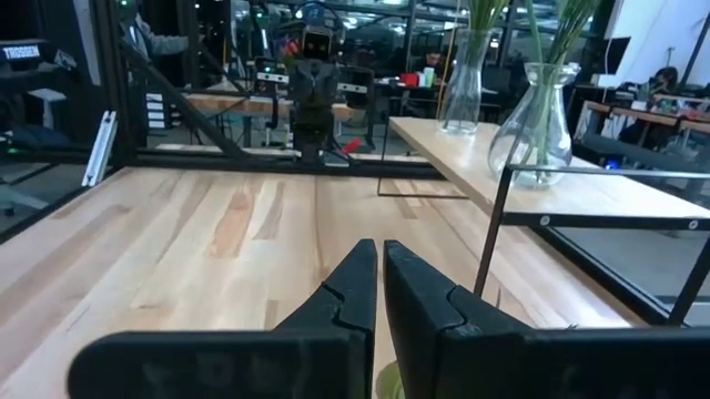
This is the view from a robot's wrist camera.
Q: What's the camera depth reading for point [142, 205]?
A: 55.8 centimeters.
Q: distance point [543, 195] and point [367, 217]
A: 32.4 centimeters.
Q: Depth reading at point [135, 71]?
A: 67.6 centimeters.
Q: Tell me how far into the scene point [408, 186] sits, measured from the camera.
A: 74.6 centimeters.
